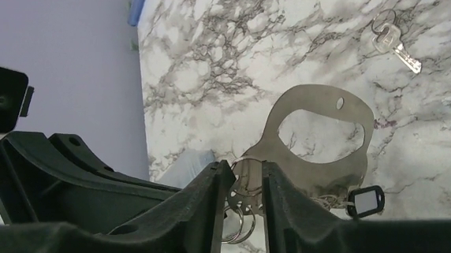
Input: Looking at the image, how far left or right of the fingertips is the loose key at x=392, y=42?
Output: 0.125 metres to the right
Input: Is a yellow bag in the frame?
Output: no
